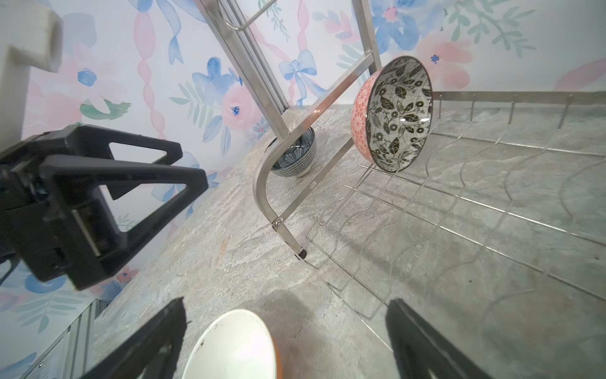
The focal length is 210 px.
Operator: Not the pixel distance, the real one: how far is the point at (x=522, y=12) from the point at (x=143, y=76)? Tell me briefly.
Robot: Around 661mm, point to point.
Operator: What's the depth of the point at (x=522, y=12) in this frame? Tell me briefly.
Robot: It's roughly 261mm from the lens.
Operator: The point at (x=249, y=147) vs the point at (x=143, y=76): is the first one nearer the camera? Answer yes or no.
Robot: no
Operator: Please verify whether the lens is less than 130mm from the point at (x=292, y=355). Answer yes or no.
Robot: no
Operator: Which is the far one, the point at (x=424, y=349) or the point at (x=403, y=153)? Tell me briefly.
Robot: the point at (x=403, y=153)
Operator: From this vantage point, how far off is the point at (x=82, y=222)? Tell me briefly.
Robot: About 110mm.
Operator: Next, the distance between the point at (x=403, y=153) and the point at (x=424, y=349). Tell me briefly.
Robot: That's roughly 254mm.
